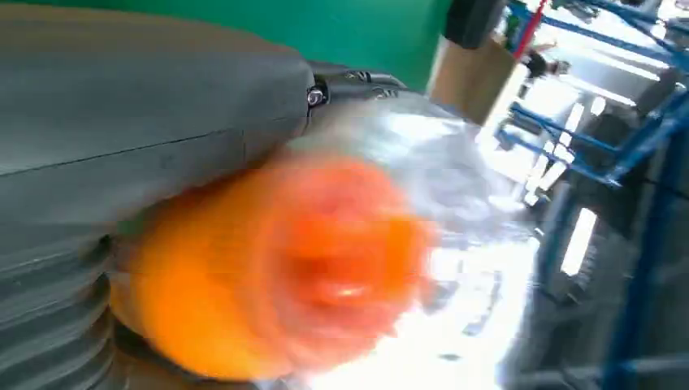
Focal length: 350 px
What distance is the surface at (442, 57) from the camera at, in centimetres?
Estimated at 83.3cm.
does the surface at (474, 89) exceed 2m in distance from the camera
Nope
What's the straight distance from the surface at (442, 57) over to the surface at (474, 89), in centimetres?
Straight line: 11.3cm.
